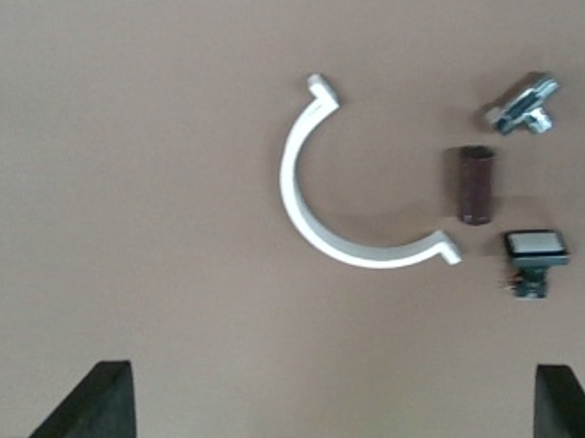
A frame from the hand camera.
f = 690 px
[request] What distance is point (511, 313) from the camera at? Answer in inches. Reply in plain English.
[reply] Along the camera's viewing axis, point (511, 313) is 24.7 in out.
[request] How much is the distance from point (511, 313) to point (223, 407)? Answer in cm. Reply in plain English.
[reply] Measured in 3D, the distance from point (511, 313) to point (223, 407) is 29.3 cm.
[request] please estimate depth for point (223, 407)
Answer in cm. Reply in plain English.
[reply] Along the camera's viewing axis, point (223, 407) is 70.1 cm out.
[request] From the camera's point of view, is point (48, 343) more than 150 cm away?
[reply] No
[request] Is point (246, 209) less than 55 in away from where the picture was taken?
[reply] Yes
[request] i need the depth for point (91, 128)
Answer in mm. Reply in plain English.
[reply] Along the camera's viewing axis, point (91, 128) is 580 mm out.
